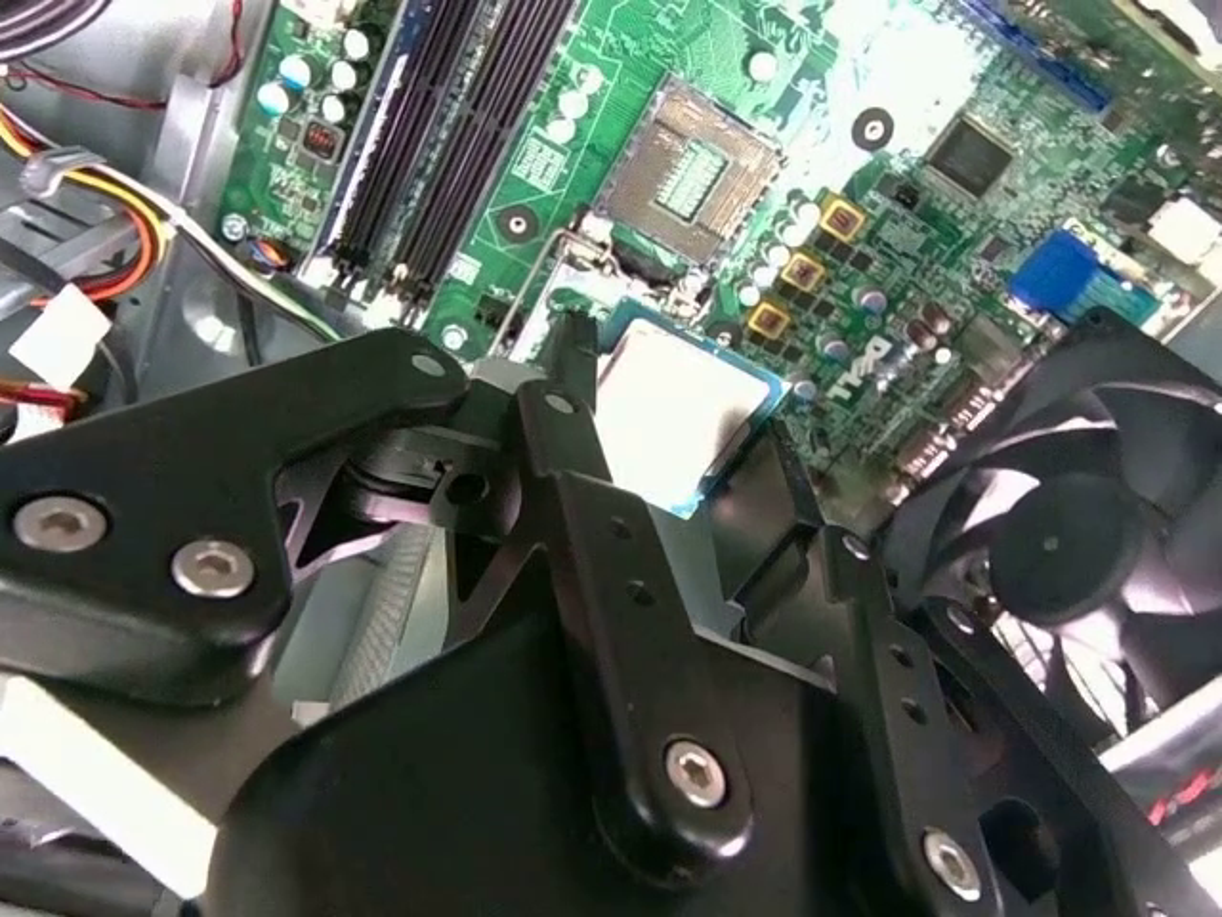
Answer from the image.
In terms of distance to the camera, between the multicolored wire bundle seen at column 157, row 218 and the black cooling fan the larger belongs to the multicolored wire bundle.
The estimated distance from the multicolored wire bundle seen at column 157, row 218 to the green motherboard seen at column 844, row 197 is 196 millimeters.
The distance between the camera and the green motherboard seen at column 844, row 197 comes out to 223 millimeters.
